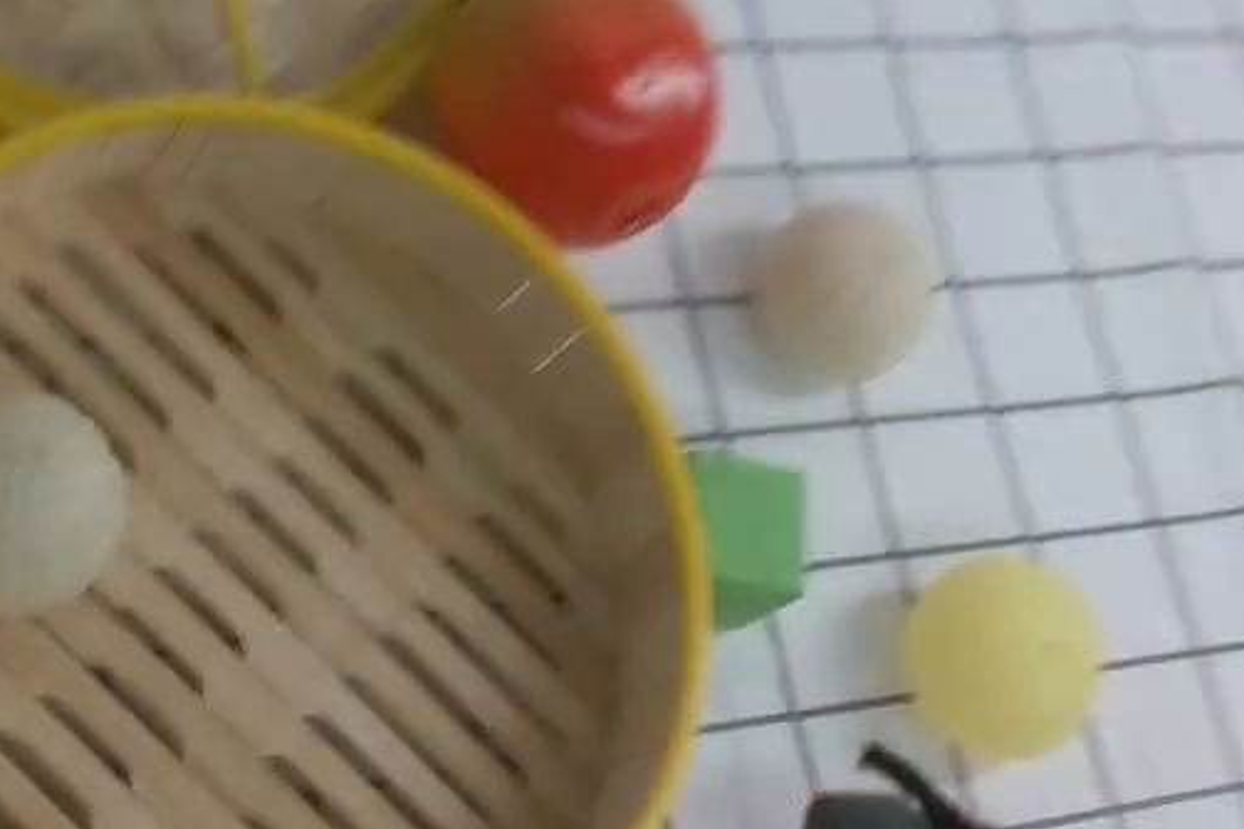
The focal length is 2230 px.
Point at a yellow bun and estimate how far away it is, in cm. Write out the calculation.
Location: (1000, 642)
Opposite edges: (1002, 555), (1002, 760)
Apparent size = 760 - 555 = 205 px
Physical size: about 5.2 cm
Distance = focal length * physical size / apparent size = 2230 * 5.2 / 205 = 56.6 cm
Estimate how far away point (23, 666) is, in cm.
48.1
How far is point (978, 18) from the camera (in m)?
0.688
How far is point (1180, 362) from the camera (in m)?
0.678
